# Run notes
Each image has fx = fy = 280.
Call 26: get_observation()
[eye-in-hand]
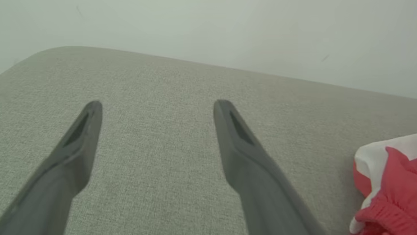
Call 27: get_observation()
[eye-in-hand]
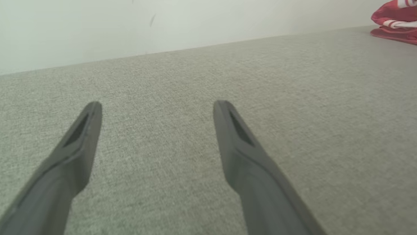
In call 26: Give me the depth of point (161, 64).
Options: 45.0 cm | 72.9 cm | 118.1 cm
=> 45.0 cm
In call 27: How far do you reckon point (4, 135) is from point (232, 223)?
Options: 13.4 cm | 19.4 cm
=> 13.4 cm
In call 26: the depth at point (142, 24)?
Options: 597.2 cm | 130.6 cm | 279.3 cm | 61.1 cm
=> 61.1 cm
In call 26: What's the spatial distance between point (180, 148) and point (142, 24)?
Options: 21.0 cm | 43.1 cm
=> 43.1 cm
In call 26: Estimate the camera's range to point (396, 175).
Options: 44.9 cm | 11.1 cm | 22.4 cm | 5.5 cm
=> 22.4 cm
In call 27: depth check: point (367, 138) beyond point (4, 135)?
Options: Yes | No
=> Yes
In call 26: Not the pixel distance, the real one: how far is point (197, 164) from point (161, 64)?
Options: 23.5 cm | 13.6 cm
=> 23.5 cm
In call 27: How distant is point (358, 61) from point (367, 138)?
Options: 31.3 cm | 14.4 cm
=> 14.4 cm
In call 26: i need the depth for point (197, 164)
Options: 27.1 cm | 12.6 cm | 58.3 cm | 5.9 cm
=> 27.1 cm
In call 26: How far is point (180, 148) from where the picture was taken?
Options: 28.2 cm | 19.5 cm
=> 28.2 cm
